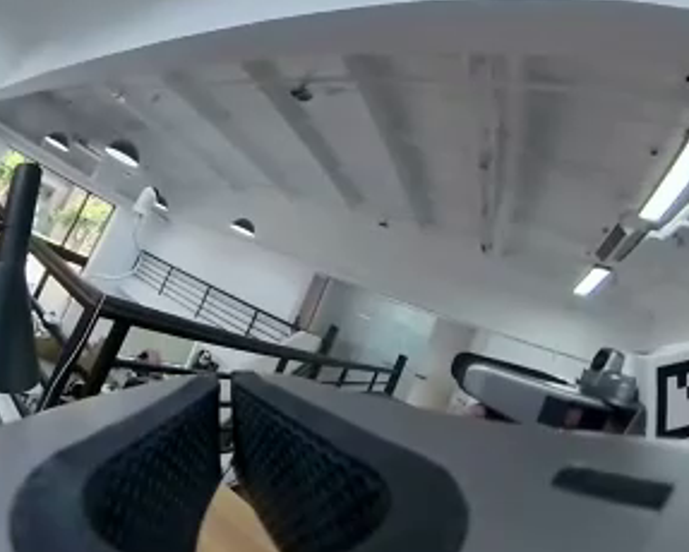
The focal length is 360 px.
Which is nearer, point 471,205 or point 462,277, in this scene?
point 471,205

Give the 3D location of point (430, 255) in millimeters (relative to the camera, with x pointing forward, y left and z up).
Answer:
(6619, -1505, 331)

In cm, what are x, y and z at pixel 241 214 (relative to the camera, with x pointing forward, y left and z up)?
(684.2, 197.9, 116.8)

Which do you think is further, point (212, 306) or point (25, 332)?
point (212, 306)

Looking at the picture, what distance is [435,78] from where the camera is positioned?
9.573ft

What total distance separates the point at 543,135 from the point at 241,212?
532.5 centimetres

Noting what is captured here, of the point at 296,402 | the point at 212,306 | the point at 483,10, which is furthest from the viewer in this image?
the point at 212,306

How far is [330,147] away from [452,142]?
5.371 feet

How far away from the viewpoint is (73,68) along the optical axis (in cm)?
182.0

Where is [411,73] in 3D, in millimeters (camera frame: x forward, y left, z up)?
(2940, -673, 1709)

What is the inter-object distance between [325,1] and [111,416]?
1328 millimetres

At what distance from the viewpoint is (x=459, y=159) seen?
4122 millimetres

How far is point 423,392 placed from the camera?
22.893ft

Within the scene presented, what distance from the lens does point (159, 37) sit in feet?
4.456

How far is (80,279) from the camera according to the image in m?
1.136

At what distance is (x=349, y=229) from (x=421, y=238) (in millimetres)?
1277

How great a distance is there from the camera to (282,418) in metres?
0.090

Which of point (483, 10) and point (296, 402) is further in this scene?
point (483, 10)

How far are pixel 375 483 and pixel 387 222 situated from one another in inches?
263.43

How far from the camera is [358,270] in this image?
21.812 feet

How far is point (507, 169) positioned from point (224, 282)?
559.2 centimetres

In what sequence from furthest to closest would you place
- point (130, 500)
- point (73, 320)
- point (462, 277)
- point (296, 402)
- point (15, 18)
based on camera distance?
point (462, 277), point (15, 18), point (73, 320), point (296, 402), point (130, 500)

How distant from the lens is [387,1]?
915mm
